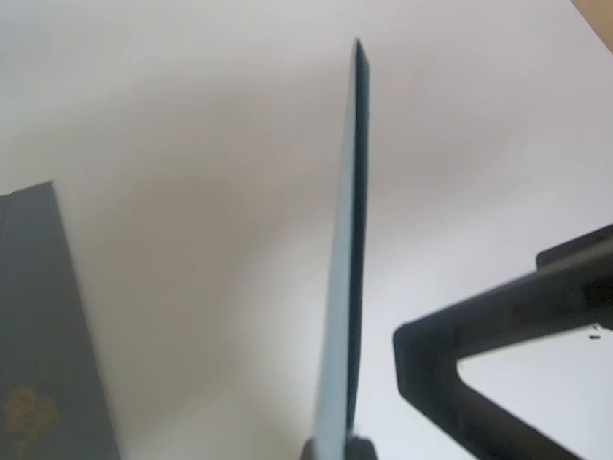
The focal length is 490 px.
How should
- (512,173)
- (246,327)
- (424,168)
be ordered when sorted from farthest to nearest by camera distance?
(512,173)
(424,168)
(246,327)

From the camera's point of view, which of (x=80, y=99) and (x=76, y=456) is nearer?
(x=76, y=456)

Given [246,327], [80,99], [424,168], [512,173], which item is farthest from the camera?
[512,173]

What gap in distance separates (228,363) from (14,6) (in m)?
0.24

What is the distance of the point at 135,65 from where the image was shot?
310mm

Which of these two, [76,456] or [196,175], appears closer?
[76,456]

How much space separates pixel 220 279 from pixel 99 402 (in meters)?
0.08

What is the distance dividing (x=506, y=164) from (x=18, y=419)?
341 millimetres

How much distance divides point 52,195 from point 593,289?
0.26m

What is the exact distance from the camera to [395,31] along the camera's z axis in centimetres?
39.4

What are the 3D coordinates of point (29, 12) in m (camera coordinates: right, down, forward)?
(-0.169, -0.127, 0.303)

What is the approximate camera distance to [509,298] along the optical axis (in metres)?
0.10

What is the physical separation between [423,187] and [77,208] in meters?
0.22

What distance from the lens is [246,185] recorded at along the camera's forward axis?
0.30 meters

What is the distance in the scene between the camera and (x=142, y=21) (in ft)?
1.06

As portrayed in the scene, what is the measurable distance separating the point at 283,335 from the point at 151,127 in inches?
5.51

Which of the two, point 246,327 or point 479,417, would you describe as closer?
point 479,417

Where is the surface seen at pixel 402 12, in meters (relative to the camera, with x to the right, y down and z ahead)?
(0.084, -0.178, 0.406)

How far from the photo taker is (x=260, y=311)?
0.28 m

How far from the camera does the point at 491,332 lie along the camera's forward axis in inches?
4.16

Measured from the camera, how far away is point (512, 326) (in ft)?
0.34

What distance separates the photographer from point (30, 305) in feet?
0.81

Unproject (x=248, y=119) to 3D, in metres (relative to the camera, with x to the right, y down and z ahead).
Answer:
(-0.037, -0.069, 0.318)
